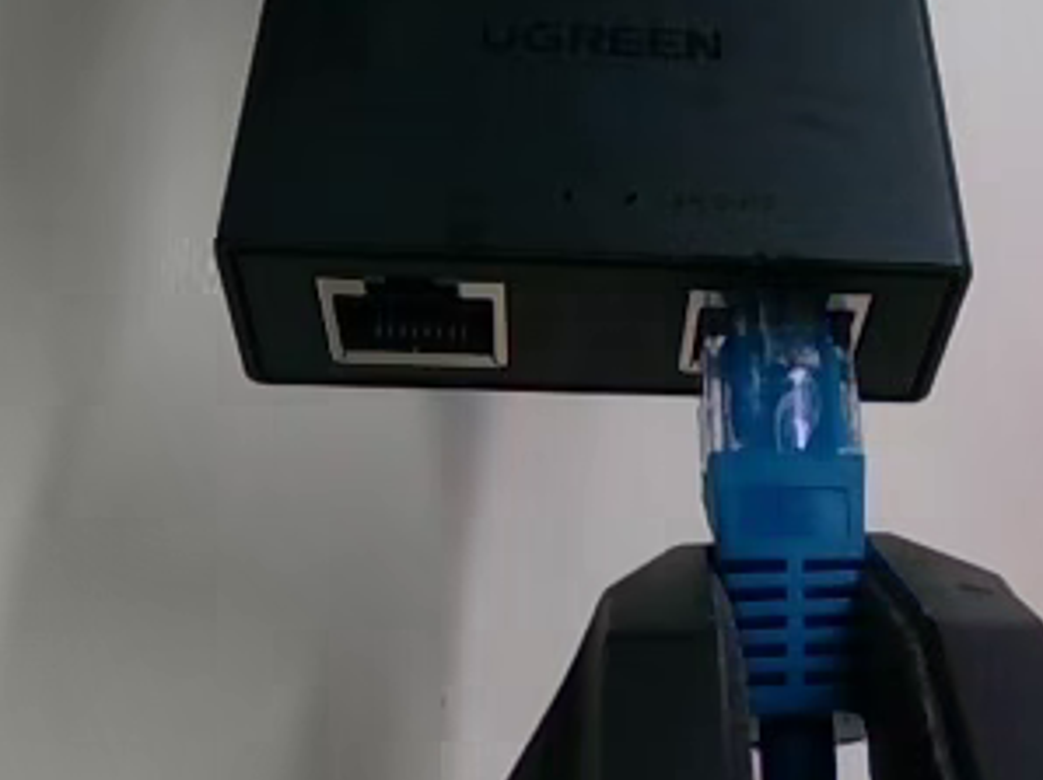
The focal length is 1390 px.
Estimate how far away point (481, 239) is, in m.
0.107
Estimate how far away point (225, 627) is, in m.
0.166
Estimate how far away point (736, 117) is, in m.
0.117
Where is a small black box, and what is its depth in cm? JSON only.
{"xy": [561, 110], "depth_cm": 11.6}
